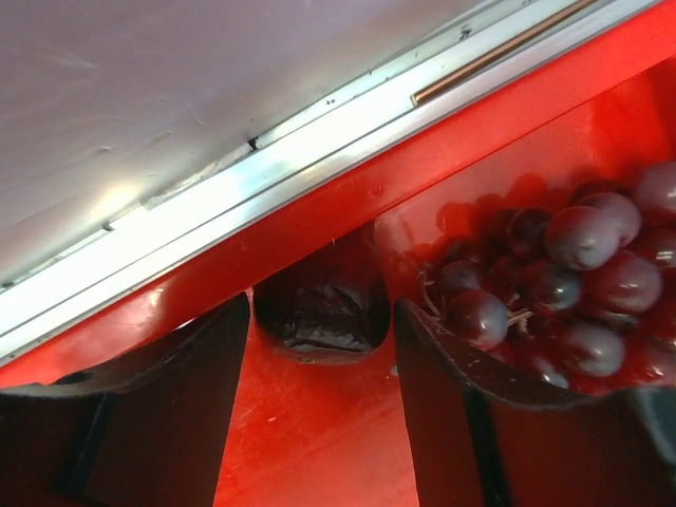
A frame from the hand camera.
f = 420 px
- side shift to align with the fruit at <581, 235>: 3.1 inches to the right
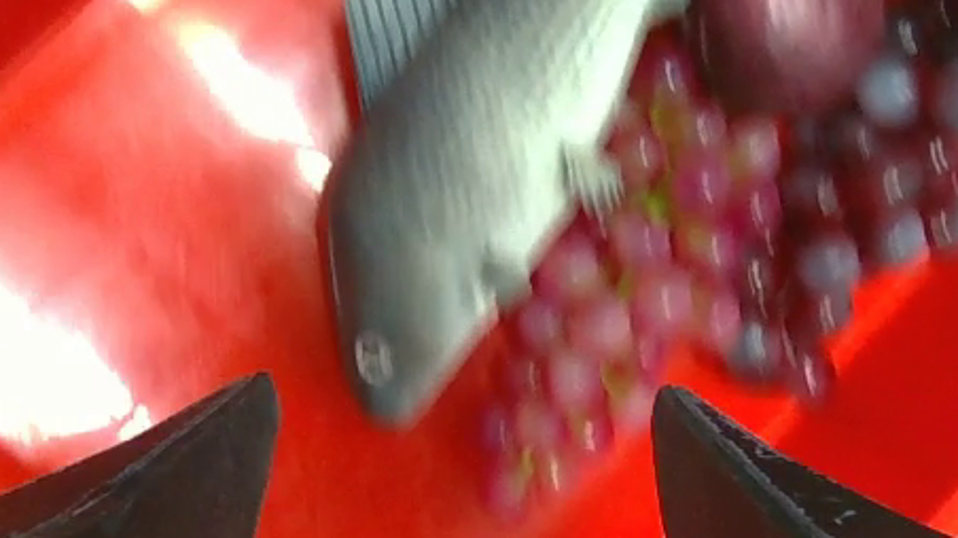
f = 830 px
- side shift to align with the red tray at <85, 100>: 4.2 inches to the left
